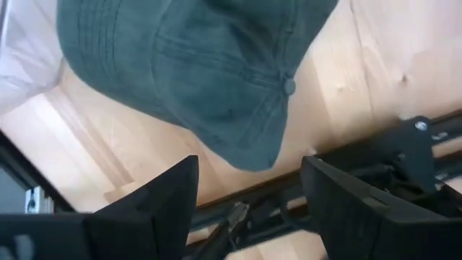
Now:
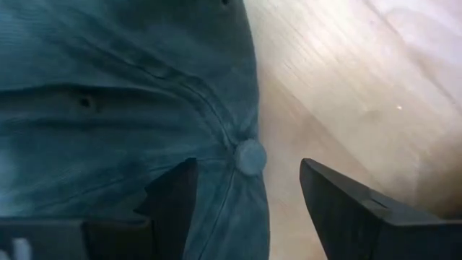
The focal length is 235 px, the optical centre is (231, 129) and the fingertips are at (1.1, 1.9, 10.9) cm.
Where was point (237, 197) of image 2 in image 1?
[276, 103]
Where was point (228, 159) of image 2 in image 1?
[278, 84]
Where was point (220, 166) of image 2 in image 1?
[273, 86]
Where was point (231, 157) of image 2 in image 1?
[280, 84]
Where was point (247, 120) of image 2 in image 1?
[292, 71]
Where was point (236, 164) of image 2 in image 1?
[283, 87]
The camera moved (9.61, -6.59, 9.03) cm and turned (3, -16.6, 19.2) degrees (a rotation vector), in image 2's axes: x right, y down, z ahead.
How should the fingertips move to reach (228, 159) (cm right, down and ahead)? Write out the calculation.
In image 1: (278, 84)
Lens distortion: small
With the camera's turn undone = (278, 84) rotated by (-3, 16.6, -19.2) degrees = (335, 67)
Shift in x = 335 - 228 = 107 px
Pixels from centre = 335 - 231 = 104 px
Depth = (focal length × move right - pixels from centre × move ahead) / shift = (235 × 9.61 - 104 × 9.03) / 107 = (2258.35 - 939.12) / 107 = 1319.23 / 107 = 12.3 cm
Right of the camera = (x - centre x) × depth / focal length = (228 - 231) × 12.3 / 235 = -0.2 cm
Down from the camera = (y - centre y) × depth / focal length = (159 - 129) × 12.3 / 235 = 1.6 cm
Offset = (right, down, depth) - fingertips = (-0.2, 1.6, 12.3) - (1.1, 1.9, 10.9) = (-1.3, -0.3, 1.4) cm
Would the fingertips close on that exact spot? maybe
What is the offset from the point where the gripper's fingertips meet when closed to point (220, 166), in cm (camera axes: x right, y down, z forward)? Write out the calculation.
In image 1: (273, 86)
Lens distortion: small
With the camera's turn undone = (273, 86) rotated by (-3, 16.6, -19.2) degrees = (330, 71)
Shift in x = 330 - 220 = 110 px
Pixels from centre = 330 - 231 = 99 px
Depth = (focal length × move right - pixels from centre × move ahead) / shift = (235 × 9.61 - 99 × 9.03) / 110 = (2258.35 - 893.97) / 110 = 1364.38 / 110 = 12.4 cm
Right of the camera = (x - centre x) × depth / focal length = (220 - 231) × 12.4 / 235 = -0.6 cm
Down from the camera = (y - centre y) × depth / focal length = (166 - 129) × 12.4 / 235 = 2.0 cm
Offset = (right, down, depth) - fingertips = (-0.6, 2.0, 12.4) - (1.1, 1.9, 10.9) = (-1.7, 0.1, 1.5) cm
Would the fingertips close on that exact spot? maybe
